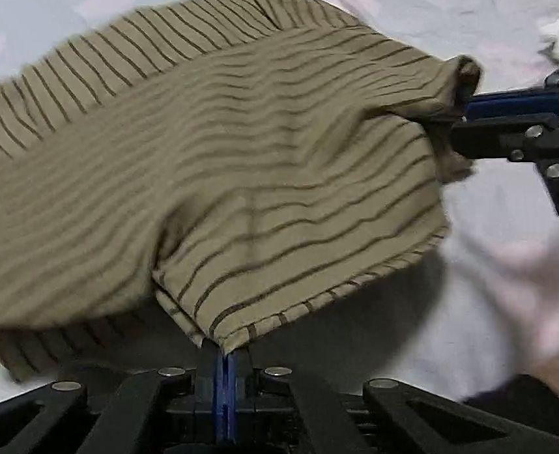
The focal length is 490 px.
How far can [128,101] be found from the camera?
278 millimetres

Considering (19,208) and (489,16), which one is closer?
(19,208)

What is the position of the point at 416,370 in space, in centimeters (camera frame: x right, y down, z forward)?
(6.4, 6.5, 21.2)

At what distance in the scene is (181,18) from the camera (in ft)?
1.107

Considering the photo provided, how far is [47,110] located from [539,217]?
1.049 feet

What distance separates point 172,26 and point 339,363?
0.855 ft

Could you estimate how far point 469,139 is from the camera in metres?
0.194

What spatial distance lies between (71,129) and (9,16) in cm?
32.6

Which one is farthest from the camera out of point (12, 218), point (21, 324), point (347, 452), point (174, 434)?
point (12, 218)

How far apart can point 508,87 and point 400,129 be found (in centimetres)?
22.4

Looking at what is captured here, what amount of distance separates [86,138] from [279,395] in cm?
21.0

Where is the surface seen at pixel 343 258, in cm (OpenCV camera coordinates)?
(2.4, 1.2, 17.9)

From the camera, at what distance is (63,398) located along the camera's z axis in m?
0.082

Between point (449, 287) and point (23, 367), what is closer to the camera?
point (23, 367)

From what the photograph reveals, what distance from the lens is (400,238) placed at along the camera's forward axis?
0.186m

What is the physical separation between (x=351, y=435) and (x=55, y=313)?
0.141 m

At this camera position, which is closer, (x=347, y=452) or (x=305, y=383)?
(x=347, y=452)

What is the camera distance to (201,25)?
0.332m

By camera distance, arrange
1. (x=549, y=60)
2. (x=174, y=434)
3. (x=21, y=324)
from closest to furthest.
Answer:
1. (x=174, y=434)
2. (x=21, y=324)
3. (x=549, y=60)

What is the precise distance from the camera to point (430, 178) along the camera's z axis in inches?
7.78

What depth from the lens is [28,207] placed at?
224 millimetres

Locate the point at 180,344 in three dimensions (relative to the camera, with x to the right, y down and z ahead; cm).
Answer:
(-4.3, 5.1, 20.5)

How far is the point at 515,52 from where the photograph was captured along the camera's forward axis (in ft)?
1.349
